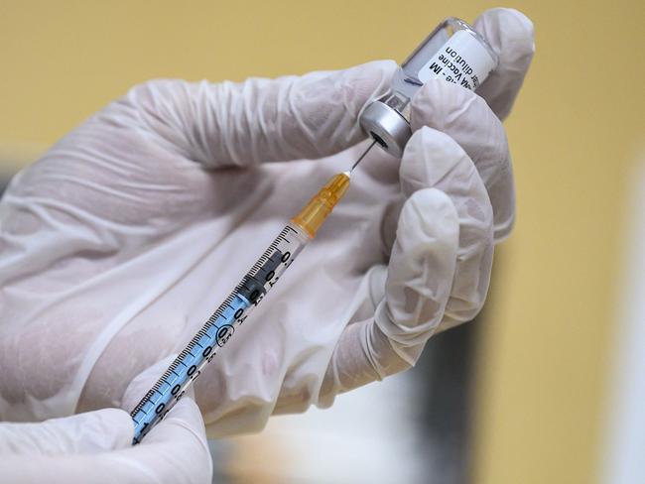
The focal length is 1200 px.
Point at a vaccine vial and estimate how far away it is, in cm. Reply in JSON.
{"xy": [424, 66], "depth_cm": 27.4}
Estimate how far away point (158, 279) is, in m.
0.312
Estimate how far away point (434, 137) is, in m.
0.264
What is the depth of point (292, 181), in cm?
31.7
